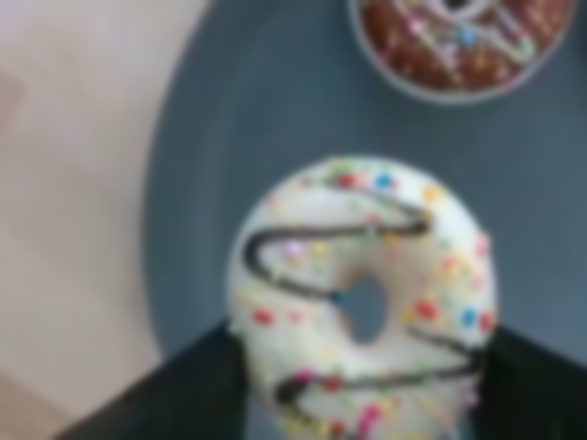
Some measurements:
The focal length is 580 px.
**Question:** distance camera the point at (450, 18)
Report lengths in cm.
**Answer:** About 12.5 cm.

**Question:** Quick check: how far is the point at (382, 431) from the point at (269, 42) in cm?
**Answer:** About 9.0 cm.

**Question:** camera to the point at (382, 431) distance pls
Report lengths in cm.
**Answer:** About 8.8 cm.

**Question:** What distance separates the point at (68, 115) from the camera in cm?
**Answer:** About 15.4 cm.

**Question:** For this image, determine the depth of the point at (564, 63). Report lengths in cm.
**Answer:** About 13.5 cm.

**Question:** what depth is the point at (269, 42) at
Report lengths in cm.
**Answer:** About 13.6 cm.

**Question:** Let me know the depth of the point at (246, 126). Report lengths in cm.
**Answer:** About 14.0 cm.

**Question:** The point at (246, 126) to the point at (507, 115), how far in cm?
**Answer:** About 6.2 cm.

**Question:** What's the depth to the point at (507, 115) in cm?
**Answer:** About 13.8 cm.

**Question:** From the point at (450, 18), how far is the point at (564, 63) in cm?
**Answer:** About 3.2 cm.

